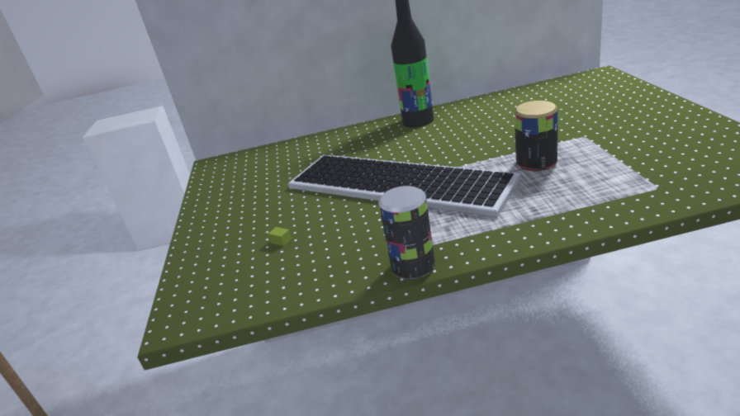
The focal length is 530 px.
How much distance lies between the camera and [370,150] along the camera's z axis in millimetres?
1167

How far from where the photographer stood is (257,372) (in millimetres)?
1591

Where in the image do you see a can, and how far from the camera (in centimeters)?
(536, 135), 92.3 centimeters

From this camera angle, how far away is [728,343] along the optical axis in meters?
1.388

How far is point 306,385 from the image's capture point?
1.514 metres

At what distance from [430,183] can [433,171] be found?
0.146 ft

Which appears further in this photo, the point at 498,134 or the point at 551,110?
the point at 498,134

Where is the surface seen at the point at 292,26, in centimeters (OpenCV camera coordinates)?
(-18.2, -42.8, 124.6)

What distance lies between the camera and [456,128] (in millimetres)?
1190

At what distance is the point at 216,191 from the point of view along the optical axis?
1127mm

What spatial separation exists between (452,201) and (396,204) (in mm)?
214

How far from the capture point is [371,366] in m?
1.533

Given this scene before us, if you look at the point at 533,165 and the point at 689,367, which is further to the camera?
the point at 689,367

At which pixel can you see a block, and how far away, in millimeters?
(279, 236), 887 millimeters

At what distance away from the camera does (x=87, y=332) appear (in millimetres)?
1904

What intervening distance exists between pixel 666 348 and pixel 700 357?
0.260ft

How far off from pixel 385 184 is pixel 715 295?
3.811ft

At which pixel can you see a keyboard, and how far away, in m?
[430, 178], 0.973 m

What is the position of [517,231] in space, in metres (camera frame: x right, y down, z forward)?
(0.228, 0.036, 0.816)
